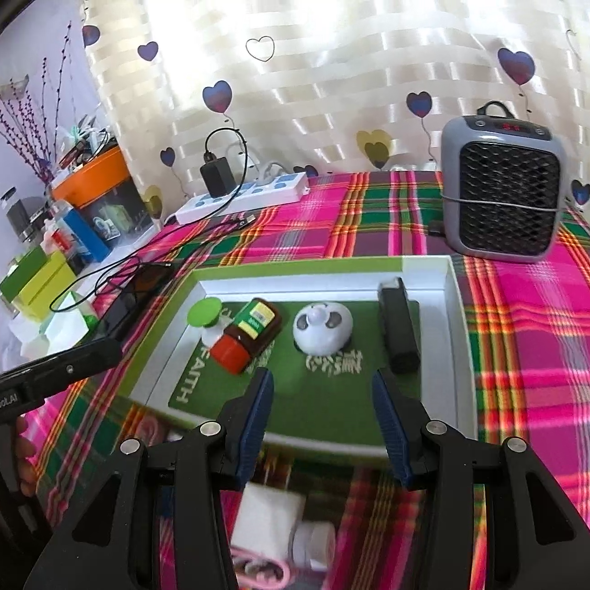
### Holding the camera still, in which sideways direction must the green-rimmed box near column 162, row 357 be moved to be centred in the image?
right

### Please state how far the red lid near column 227, row 351 has to travel left/right, up/down and forward/back, in directions relative to the camera, to get to the green cap near column 204, row 312. I need it in centimeters. Positive means right and down and forward.
-3.0, -2.6, 2.9

### Based on the photo, is the red lid narrow enough to grip with fingers that open to 6.1 cm?
yes

